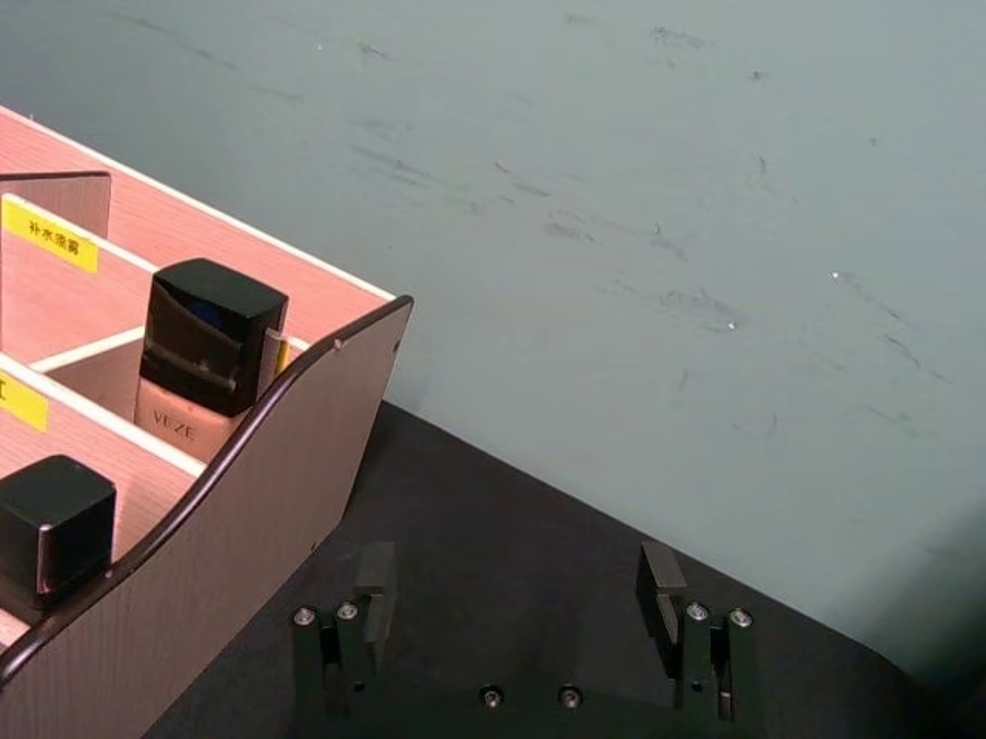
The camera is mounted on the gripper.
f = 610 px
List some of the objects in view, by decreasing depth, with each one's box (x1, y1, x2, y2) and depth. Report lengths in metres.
1. black cap cosmetic bottle: [134, 259, 288, 462], 0.197 m
2. pink wooden organizer box: [0, 108, 411, 739], 0.186 m

